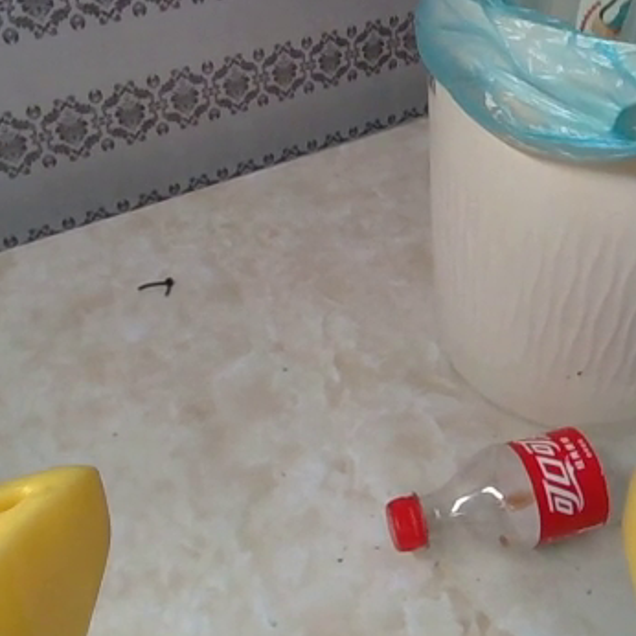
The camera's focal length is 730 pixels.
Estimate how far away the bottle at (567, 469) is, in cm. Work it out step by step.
Actual size ~ 5.7 cm
Edges: (558, 431), (582, 529)
Size in the image = sqrt((582 - 558)**2 + (529 - 431)**2) = 101 px
Depth = focal length * actual size / size in the image = 730 * 5.7 / 101 = 41.2 cm
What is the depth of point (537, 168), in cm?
38.3
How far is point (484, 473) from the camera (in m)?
0.43
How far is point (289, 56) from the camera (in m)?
0.81
